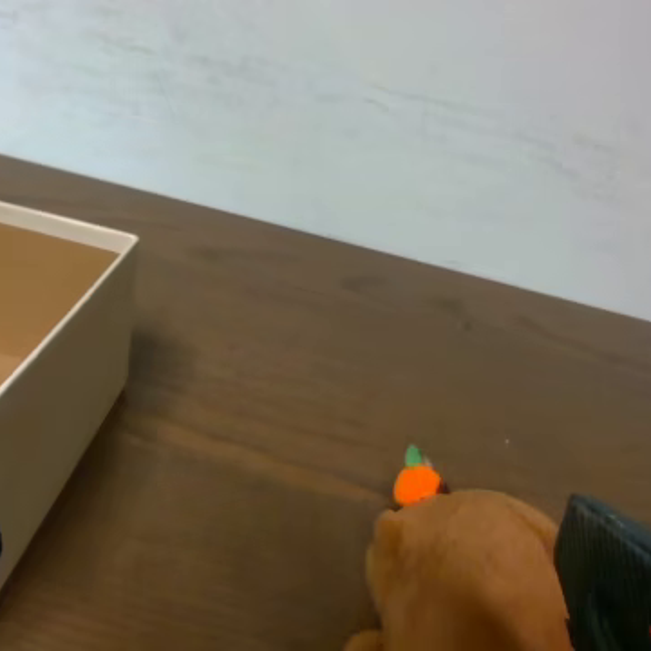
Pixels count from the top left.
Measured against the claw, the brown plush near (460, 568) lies right.
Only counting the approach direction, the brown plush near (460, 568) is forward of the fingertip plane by 8.0 cm.
